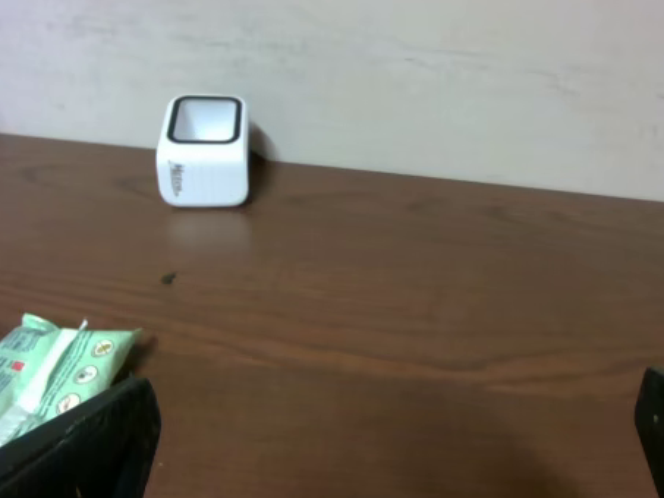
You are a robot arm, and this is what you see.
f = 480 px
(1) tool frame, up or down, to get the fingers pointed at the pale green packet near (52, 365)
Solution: Move down.
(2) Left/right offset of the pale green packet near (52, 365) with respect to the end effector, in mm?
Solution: 192 millimeters to the left or so.
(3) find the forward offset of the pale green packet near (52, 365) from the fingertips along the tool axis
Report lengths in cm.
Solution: About 14.1 centimeters.
